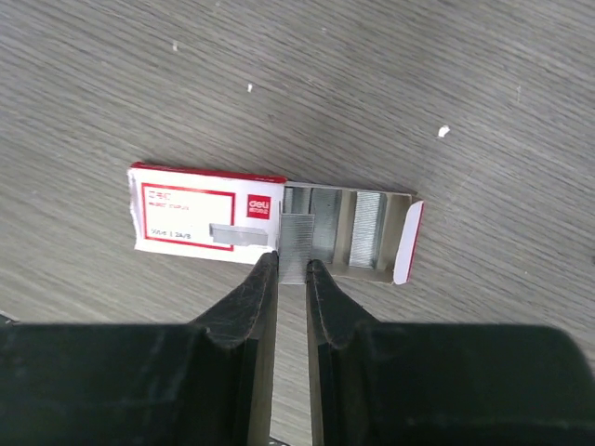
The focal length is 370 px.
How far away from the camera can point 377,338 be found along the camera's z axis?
1.39 inches

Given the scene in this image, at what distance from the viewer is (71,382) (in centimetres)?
3.1

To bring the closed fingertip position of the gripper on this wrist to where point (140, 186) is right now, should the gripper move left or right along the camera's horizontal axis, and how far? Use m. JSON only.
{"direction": "left", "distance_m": 0.066}

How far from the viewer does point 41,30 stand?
15.2 cm

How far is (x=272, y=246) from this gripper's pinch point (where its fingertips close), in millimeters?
14

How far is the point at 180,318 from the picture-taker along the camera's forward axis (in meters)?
0.191

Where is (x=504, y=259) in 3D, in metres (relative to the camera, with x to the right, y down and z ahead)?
(0.090, 0.016, 0.159)

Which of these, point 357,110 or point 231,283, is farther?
point 231,283

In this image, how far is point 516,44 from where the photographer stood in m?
0.132

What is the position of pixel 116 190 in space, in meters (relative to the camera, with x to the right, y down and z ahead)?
(-0.086, -0.015, 0.171)

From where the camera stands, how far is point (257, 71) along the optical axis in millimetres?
146

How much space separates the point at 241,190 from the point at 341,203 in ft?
0.143

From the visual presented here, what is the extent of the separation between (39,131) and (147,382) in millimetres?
182

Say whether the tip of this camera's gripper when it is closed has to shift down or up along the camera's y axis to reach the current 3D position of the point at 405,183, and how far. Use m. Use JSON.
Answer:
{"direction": "up", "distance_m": 0.034}

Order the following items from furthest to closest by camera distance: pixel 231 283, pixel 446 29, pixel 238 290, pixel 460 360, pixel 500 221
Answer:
pixel 231 283, pixel 500 221, pixel 446 29, pixel 238 290, pixel 460 360

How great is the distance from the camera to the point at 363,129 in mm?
149

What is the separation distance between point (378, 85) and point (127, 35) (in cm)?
10.5

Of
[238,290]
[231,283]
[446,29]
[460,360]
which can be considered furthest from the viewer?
[231,283]

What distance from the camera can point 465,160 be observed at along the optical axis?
0.484ft

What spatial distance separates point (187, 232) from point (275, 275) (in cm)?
5.6

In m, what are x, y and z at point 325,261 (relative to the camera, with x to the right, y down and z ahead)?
(0.012, 0.018, 0.170)

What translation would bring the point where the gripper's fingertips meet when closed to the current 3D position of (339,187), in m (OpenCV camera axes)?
(0.020, -0.033, 0.008)

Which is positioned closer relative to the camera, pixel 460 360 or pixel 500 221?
pixel 460 360

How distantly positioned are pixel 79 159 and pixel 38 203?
3.5cm

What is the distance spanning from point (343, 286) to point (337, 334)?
0.100 metres

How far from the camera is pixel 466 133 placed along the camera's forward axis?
0.144 metres

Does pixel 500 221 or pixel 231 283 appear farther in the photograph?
pixel 231 283
